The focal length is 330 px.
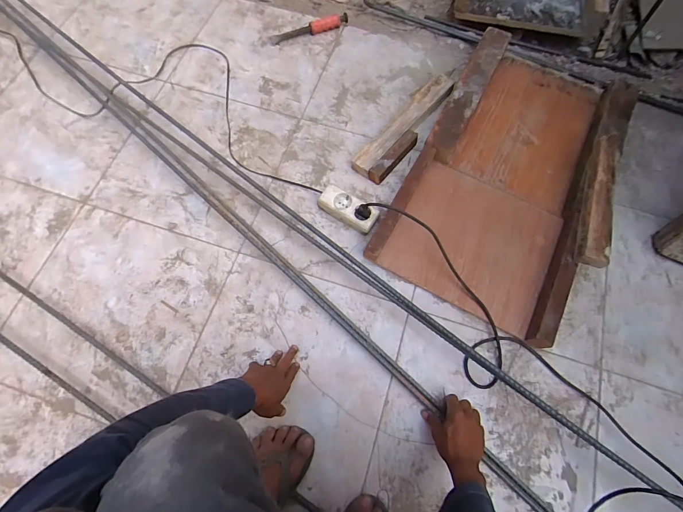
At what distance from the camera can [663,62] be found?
3.260ft

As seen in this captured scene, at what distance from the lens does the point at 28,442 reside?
628mm

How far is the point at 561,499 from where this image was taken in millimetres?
606

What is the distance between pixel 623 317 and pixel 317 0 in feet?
4.111

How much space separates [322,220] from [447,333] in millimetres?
372

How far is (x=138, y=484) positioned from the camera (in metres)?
0.220

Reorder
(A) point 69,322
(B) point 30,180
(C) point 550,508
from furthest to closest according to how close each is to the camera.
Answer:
1. (B) point 30,180
2. (A) point 69,322
3. (C) point 550,508

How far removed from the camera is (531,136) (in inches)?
34.03

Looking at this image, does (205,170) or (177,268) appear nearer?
(177,268)

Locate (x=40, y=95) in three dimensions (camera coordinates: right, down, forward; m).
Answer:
(-0.816, -0.435, 0.906)

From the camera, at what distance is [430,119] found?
874mm

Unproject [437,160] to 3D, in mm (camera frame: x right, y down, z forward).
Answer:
(236, -235, 822)

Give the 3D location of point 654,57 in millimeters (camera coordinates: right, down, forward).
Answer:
(946, -602, 1013)

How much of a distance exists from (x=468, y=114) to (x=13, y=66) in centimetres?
125.9

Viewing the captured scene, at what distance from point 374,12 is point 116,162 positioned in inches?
35.28

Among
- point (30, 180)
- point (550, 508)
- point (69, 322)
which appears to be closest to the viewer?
point (550, 508)

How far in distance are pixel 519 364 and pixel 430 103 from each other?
65.8cm

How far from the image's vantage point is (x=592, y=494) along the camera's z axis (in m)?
0.609

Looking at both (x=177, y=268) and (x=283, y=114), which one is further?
(x=283, y=114)

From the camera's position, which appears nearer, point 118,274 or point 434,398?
point 434,398

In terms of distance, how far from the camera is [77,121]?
88.3cm

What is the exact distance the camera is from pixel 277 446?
604 mm

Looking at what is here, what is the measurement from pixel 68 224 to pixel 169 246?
0.832ft
